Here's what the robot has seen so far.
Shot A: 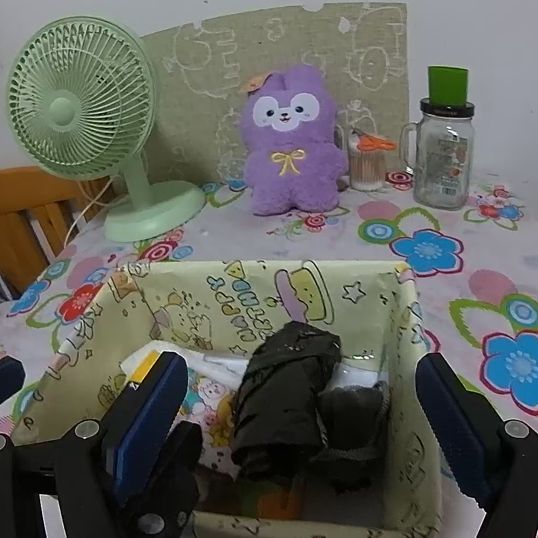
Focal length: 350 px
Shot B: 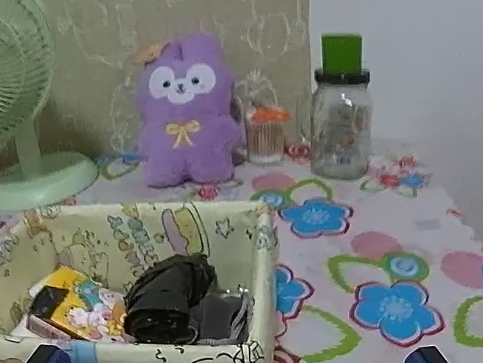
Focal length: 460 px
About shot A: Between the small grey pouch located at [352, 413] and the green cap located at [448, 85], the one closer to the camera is the small grey pouch.
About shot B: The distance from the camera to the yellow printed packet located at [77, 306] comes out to 0.283 meters.
